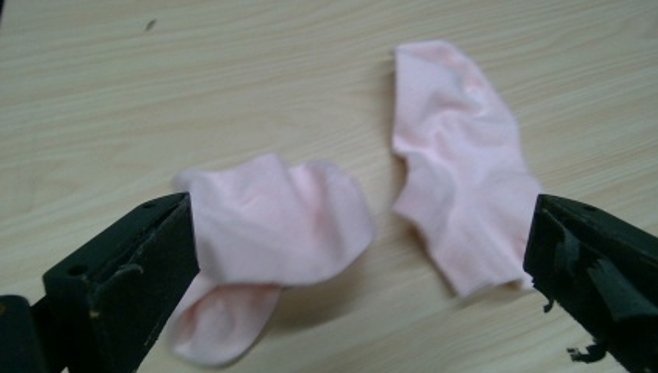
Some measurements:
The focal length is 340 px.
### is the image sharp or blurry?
Fairly soft and blurry.

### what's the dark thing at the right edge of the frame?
It looks like one of the gripper's black fingers, with some worn or torn bits on it.

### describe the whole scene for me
Two pale pink socks lie apart on a light wood-grain surface. The one on the left is bunched or bent over, while the one on the right is more stretched out. Black gripper fingers come in from the left and right sides.

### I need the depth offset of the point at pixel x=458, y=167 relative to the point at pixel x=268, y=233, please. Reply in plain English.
Around 0.050 metres deeper.

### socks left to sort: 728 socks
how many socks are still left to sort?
There are 728 socks left to sort.

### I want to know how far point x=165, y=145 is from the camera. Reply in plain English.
Around 0.210 metres.

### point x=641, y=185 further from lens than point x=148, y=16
no

